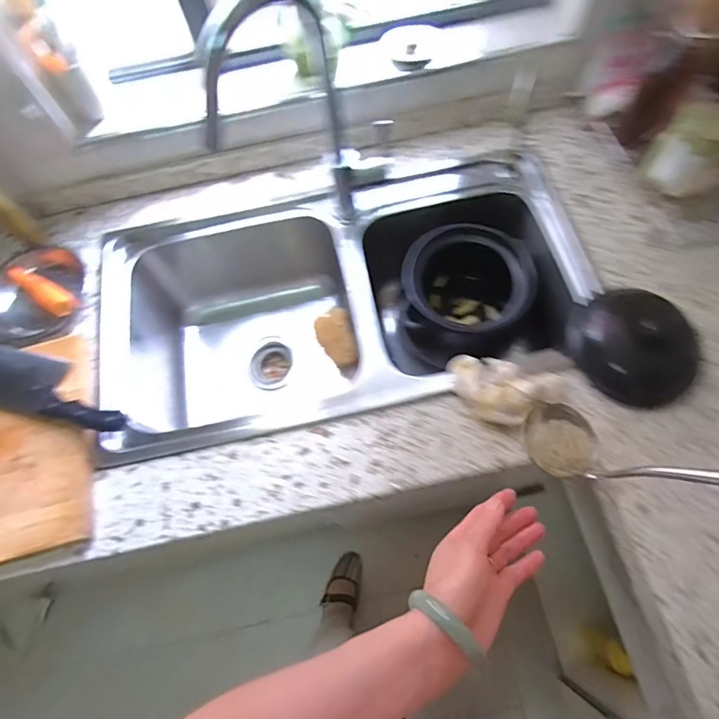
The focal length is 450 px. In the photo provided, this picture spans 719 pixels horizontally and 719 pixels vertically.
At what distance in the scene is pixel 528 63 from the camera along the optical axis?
2.363 feet

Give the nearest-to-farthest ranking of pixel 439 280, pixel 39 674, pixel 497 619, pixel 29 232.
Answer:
pixel 497 619 → pixel 29 232 → pixel 439 280 → pixel 39 674

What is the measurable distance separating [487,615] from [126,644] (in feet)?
4.123

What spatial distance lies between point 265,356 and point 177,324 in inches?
6.92

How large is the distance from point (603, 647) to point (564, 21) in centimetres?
117.1

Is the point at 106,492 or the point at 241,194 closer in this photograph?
the point at 106,492

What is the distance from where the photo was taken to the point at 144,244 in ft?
2.497

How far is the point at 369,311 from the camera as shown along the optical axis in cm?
68.1

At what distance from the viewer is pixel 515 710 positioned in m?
1.060

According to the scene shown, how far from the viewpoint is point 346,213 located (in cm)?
74.3

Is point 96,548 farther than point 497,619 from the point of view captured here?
Yes

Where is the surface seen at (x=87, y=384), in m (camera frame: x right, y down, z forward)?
(-0.386, 0.035, 0.640)

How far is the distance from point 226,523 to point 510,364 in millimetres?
426

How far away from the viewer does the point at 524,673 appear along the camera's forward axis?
108.1 cm

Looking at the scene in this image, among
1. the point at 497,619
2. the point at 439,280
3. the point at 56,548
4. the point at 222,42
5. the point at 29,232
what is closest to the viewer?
the point at 497,619

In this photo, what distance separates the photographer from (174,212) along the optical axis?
815 millimetres

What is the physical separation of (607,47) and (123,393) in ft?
2.979

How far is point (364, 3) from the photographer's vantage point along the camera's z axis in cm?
67.1

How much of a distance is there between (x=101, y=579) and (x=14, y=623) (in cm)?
28.0

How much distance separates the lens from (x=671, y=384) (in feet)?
1.900

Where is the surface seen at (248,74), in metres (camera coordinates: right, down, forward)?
(-0.168, -0.431, 0.682)

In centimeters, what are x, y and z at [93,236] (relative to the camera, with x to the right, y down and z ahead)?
(-45.6, -21.1, 77.1)

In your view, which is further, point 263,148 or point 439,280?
point 439,280
